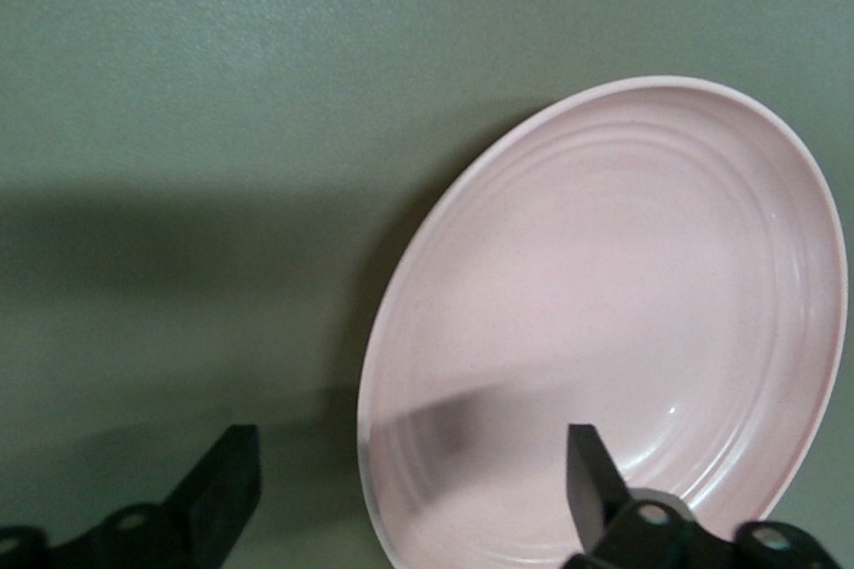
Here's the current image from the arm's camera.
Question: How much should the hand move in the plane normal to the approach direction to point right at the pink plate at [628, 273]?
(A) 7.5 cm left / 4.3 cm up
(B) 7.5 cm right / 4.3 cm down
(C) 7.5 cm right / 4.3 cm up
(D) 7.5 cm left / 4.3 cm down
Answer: C

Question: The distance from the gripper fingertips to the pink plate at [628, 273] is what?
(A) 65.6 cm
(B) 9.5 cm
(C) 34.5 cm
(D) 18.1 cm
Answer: B

